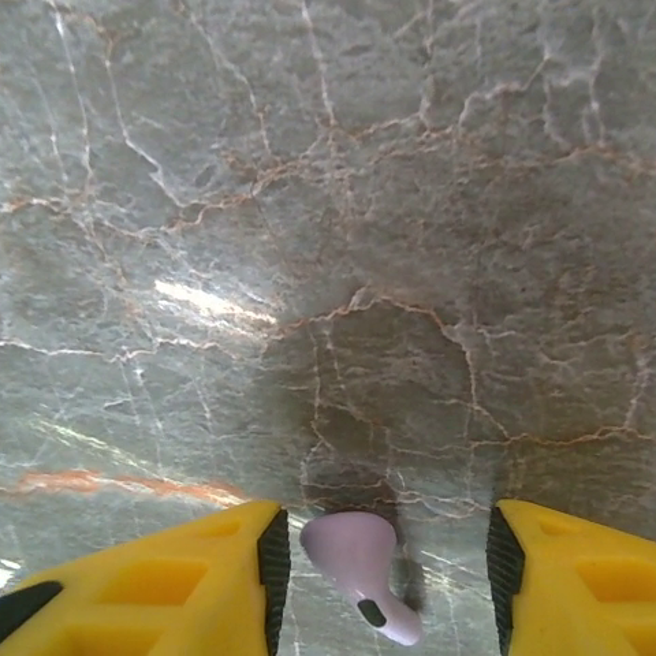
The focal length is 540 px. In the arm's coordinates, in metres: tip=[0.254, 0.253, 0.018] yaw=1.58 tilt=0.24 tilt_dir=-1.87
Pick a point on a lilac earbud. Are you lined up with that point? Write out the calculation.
Lilac earbud: at (349, 545)
Going straight down, the gripper lands at: (388, 524)
Error right in the picture ≈ -0.006 m
Error up in the picture ≈ -0.001 m
Picture right, in the arm's axes = (cos(yaw), sin(yaw)) = (cos(1.58), sin(1.58)) = (-0.009, 1.000)
Picture up, in the arm's axes = (-sin(yaw), cos(yaw)) = (-1.000, -0.009)
Move = error right * picture right + error up * picture up = -0.006 * (-0.009, 1.000) + (-0.001) * (-1.000, -0.009) = (0.001, -0.006) m
Goal = tip + move = (0.254, 0.253) + (0.001, -0.006) = (0.255, 0.247) m
Distance to move = sqrt(0.001^2 + (-0.006)^2) = 0.006 m
Lined up (within 0.02 m)? 0.006 < 0.02, so yes
